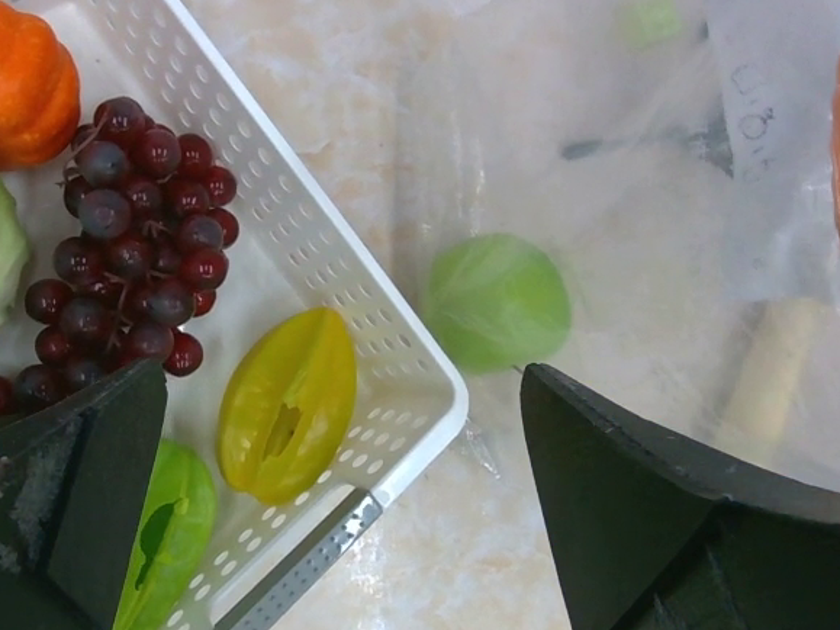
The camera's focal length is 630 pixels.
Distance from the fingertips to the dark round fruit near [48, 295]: 17.3 cm.
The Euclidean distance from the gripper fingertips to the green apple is 18.5 cm.
